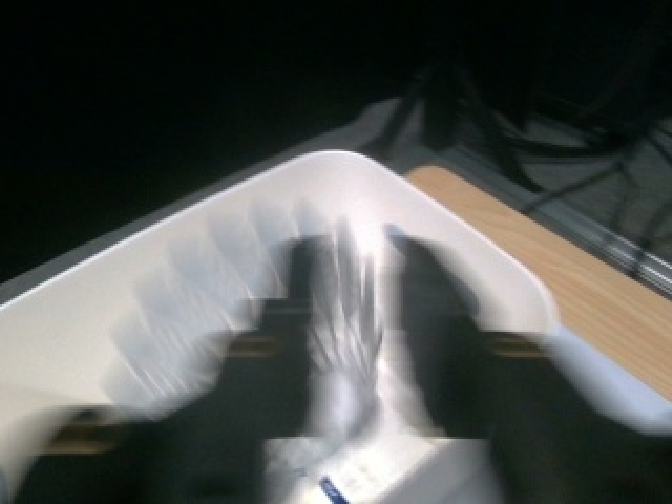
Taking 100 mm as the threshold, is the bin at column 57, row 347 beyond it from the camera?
Yes.

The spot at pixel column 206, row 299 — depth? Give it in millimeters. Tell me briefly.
Maybe 305 mm.

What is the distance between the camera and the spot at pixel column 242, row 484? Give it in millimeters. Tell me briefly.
I'd say 50 mm.

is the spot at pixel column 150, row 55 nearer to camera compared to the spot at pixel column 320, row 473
No.

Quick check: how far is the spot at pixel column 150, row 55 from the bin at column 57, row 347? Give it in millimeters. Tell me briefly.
Looks like 972 mm.

